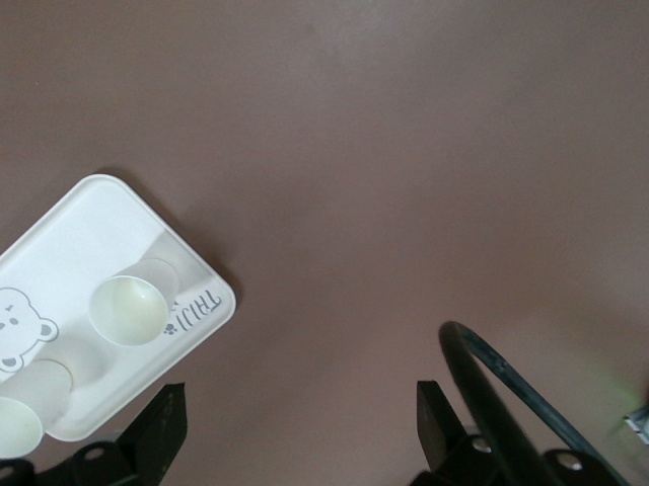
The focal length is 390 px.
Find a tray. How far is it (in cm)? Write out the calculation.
Location: (99, 228)
Opposite edges: (24, 234), (155, 379)
Span in pixels = sqrt((155 - 24)^2 + (379 - 234)^2) = 195 px
True span ≈ 22.0 cm
Distance from the camera = focal length * true span / span in pixels = 390 * 22.0 / 195 = 44.0 cm
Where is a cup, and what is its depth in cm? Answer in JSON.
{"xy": [34, 394], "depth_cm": 39.6}
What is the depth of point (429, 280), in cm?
48.9
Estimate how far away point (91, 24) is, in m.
0.374
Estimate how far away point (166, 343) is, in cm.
47.6
